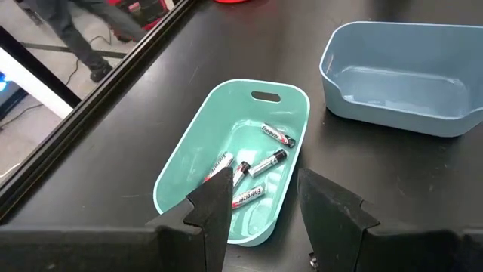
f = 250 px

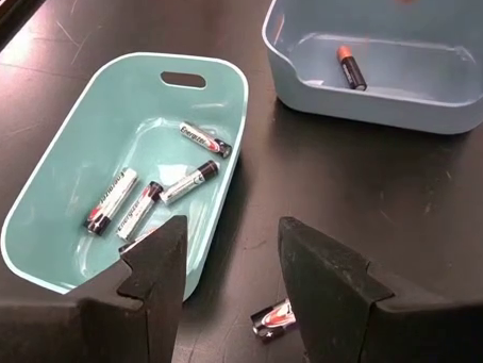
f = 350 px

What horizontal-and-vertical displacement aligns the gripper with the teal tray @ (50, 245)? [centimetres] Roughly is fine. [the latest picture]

Left by 10 cm and down by 5 cm.

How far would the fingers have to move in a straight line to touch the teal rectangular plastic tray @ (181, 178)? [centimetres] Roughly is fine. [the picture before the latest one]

About 14 cm.

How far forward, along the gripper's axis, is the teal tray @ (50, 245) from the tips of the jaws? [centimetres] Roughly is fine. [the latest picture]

About 8 cm.

